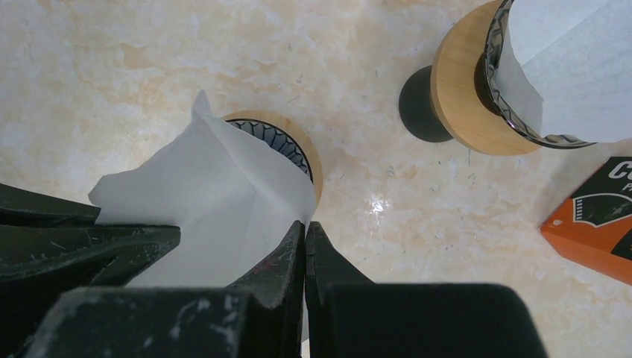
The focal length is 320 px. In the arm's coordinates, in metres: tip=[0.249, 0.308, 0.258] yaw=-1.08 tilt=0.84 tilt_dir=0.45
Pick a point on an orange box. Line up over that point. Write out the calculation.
Orange box: pixel (586, 229)
Where the gripper would land: (301, 192)
Gap right in the picture ≈ 0.318 m
Gap up in the picture ≈ -0.039 m
Picture right, in the arm's axes = (cos(yaw), sin(yaw)) = (cos(-1.08), sin(-1.08)) = (0.471, -0.882)
Picture up, in the arm's axes = (-sin(yaw), cos(yaw)) = (0.882, 0.471)
Move = gap right × picture right + gap up × picture up = 0.318 × (0.471, -0.882) + (-0.039) × (0.882, 0.471) = (0.115, -0.299) m
New position = tip + move = (0.249, 0.308) + (0.115, -0.299) = (0.364, 0.009) m
Length of the move = √(0.115² + (-0.299)²) = 0.320 m
Lined up before the move (within 0.02 m)? 0.320 ≥ 0.02, so no
